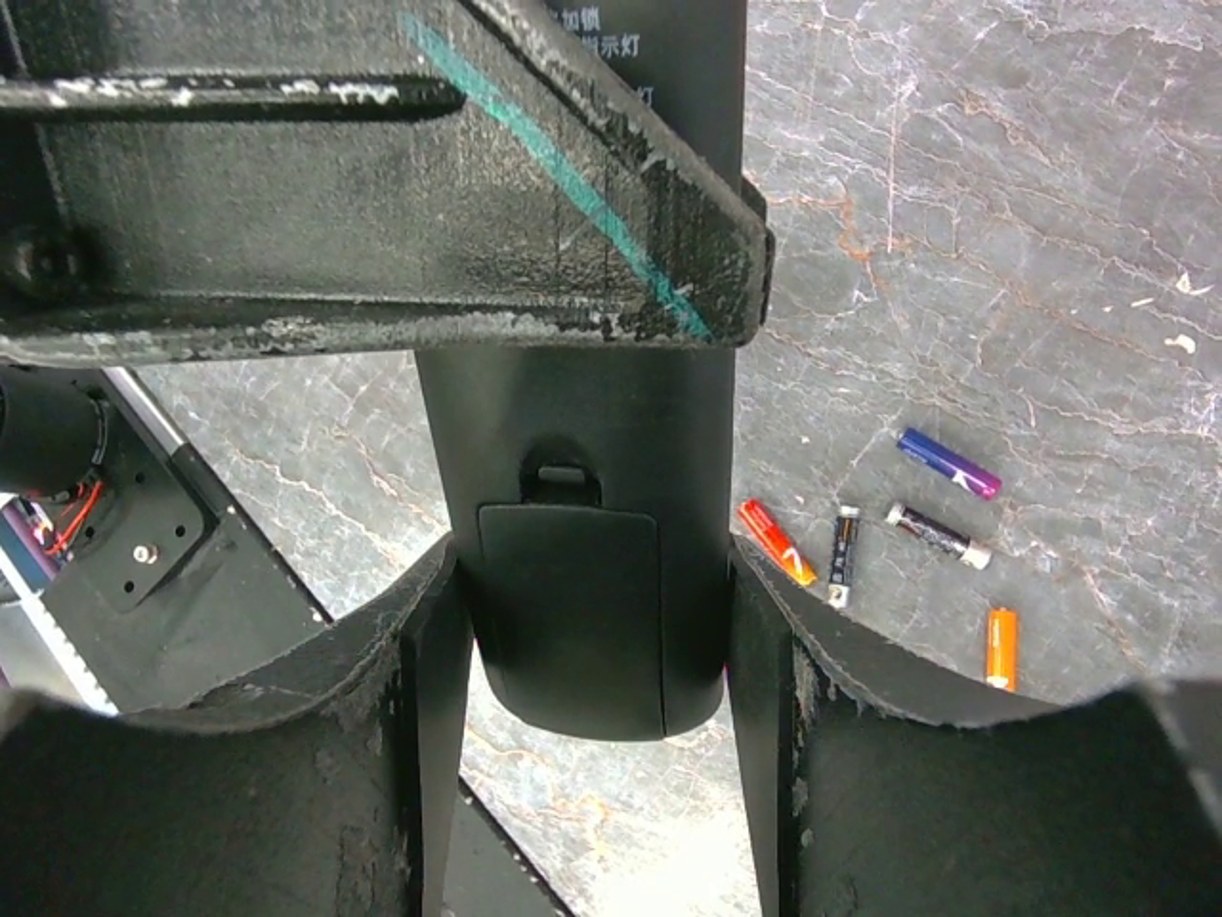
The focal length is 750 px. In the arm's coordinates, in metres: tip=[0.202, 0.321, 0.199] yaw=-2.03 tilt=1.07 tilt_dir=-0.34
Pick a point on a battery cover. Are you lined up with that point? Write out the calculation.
Battery cover: at (569, 621)
Spot straight below the gripper: (596, 551)
Error right in the image ≈ 0.002 m
Error up in the image ≈ -0.013 m
Image right, in the arm's axes = (cos(yaw), sin(yaw)) = (cos(-2.03), sin(-2.03)) = (-0.443, -0.896)
Image up, in the arm's axes = (-sin(yaw), cos(yaw)) = (0.896, -0.443)
Move = error right × image right + error up × image up = 0.002 × (-0.443, -0.896) + (-0.013) × (0.896, -0.443) = (-0.013, 0.004) m
New position = tip + move = (0.202, 0.321) + (-0.013, 0.004) = (0.189, 0.325) m
Length of the move = √((-0.013)² + 0.004²) = 0.014 m
Lined up (within 0.02 m)? 0.014 < 0.02, so yes
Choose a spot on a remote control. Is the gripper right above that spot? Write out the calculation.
Remote control: at (571, 440)
Spot straight below the gripper: (596, 551)
Error right in the image ≈ 0.007 m (as if seen from straight overhead; perspective puts the point's pixel left of the landing spot)
Error up in the image ≈ 0.012 m
Image right, in the arm's axes = (cos(yaw), sin(yaw)) = (cos(-2.03), sin(-2.03)) = (-0.443, -0.896)
Image up, in the arm's axes = (-sin(yaw), cos(yaw)) = (0.896, -0.443)
Move = error right × image right + error up × image up = 0.007 × (-0.443, -0.896) + 0.012 × (0.896, -0.443) = (0.008, -0.012) m
New position = tip + move = (0.202, 0.321) + (0.008, -0.012) = (0.210, 0.309) m
Length of the move = √(0.008² + (-0.012)²) = 0.014 m
Lined up (within 0.02 m)? 0.014 < 0.02, so yes
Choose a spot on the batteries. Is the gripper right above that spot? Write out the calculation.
Batteries: at (938, 535)
Spot straight below the gripper: (596, 551)
Error right in the image ≈ 0.101 m
Error up in the image ≈ 0.013 m
Image right, in the arm's axes = (cos(yaw), sin(yaw)) = (cos(-2.03), sin(-2.03)) = (-0.443, -0.896)
Image up, in the arm's axes = (-sin(yaw), cos(yaw)) = (0.896, -0.443)
Move = error right × image right + error up × image up = 0.101 × (-0.443, -0.896) + 0.013 × (0.896, -0.443) = (-0.033, -0.096) m
New position = tip + move = (0.202, 0.321) + (-0.033, -0.096) = (0.169, 0.225) m
Length of the move = √((-0.033)² + (-0.096)²) = 0.102 m
Lined up (within 0.02 m)? 0.102 ≥ 0.02, so no
